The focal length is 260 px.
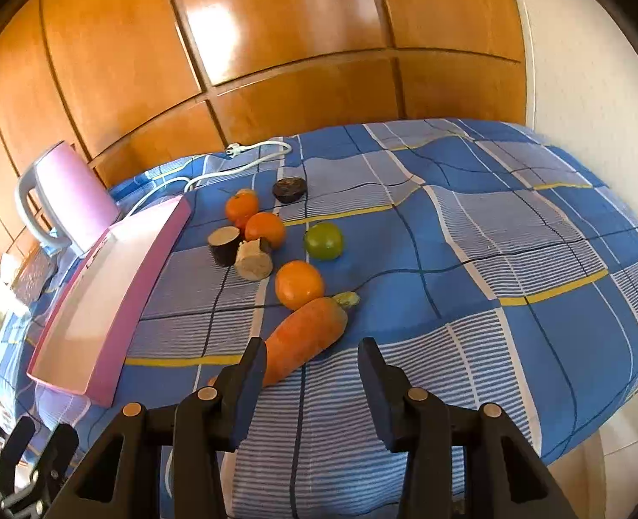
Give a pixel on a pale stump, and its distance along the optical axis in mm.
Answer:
(254, 259), 212 mm

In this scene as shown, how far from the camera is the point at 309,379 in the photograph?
14.7cm

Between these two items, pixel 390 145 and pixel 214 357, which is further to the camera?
pixel 390 145

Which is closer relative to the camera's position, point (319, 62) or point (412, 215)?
point (412, 215)

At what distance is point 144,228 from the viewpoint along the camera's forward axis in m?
0.356

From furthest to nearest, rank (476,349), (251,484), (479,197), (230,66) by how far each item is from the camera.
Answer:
1. (230,66)
2. (479,197)
3. (476,349)
4. (251,484)

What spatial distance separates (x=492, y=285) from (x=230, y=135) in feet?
1.803

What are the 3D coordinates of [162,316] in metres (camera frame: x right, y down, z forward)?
(-0.147, 0.052, 0.211)

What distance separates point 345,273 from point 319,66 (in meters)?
0.448

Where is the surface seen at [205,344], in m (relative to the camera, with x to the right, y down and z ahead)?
(-0.087, 0.065, 0.180)

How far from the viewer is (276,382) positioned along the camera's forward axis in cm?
14.9

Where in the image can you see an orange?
(298, 283)

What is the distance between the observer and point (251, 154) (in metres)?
0.445

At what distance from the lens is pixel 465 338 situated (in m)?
0.133

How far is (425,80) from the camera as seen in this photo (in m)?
0.435

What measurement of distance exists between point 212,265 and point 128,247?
0.203 meters

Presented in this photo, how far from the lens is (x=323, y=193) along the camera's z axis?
315 millimetres

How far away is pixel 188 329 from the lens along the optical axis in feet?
0.637

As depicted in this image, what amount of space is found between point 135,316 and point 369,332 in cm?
21.9
